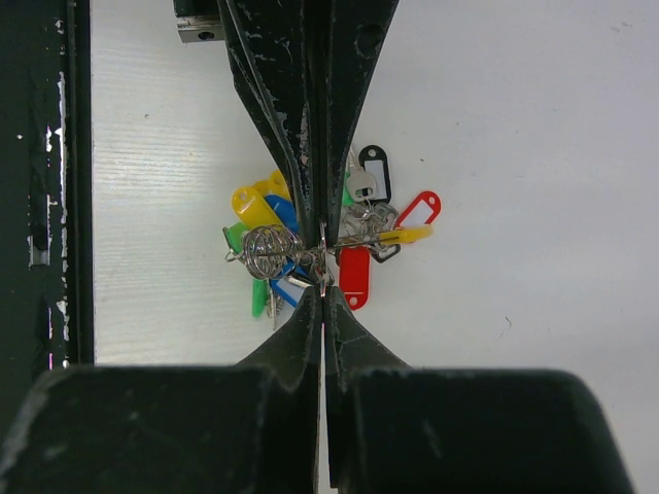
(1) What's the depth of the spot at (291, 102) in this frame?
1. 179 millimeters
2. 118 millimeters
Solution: 2
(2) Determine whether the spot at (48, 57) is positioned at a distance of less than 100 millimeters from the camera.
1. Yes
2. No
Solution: 2
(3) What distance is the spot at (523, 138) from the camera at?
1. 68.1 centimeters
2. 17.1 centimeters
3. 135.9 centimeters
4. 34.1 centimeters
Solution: 4
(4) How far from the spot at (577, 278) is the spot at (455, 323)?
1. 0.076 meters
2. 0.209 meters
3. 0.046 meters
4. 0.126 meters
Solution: 4
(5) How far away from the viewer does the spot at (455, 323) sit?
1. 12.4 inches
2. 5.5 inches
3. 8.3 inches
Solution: 1
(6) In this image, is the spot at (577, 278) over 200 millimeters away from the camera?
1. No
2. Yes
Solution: 2
